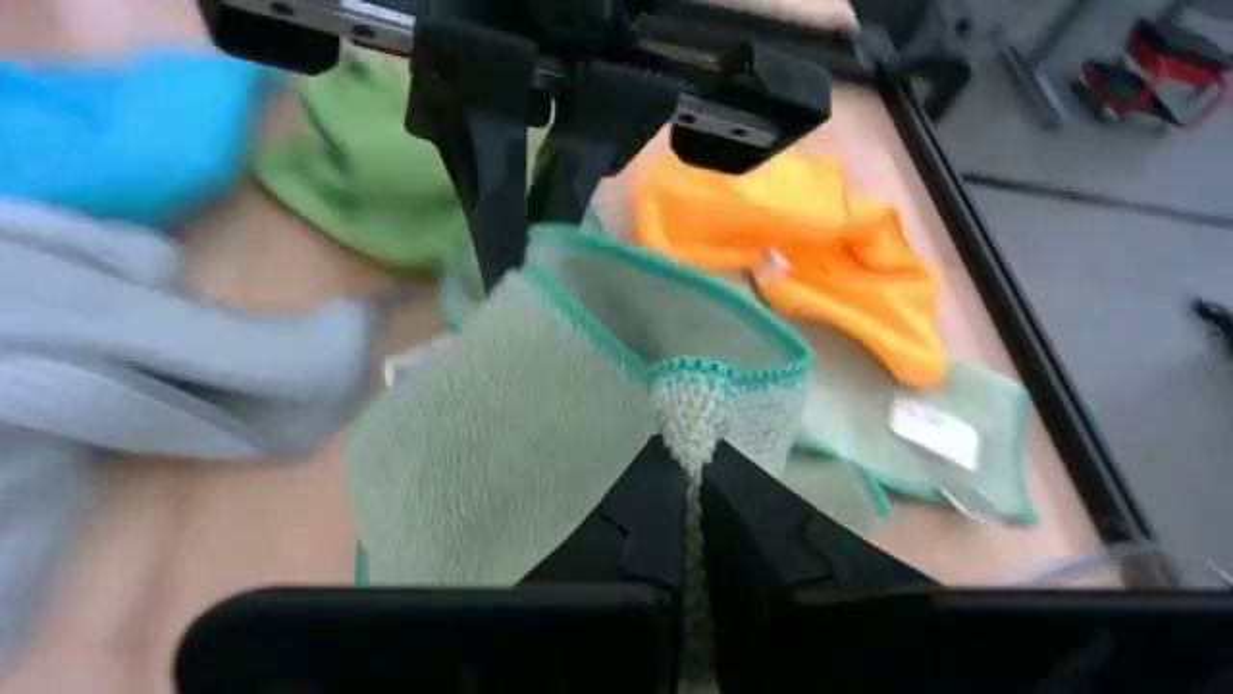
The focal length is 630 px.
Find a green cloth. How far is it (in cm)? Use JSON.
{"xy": [357, 174], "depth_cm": 31.5}
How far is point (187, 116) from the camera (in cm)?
32.4
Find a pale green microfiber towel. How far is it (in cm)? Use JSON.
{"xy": [854, 388], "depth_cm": 36.6}
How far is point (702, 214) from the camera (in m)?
0.362
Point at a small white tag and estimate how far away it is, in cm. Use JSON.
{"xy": [935, 430], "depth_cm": 35.7}
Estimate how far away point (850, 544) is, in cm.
6.6
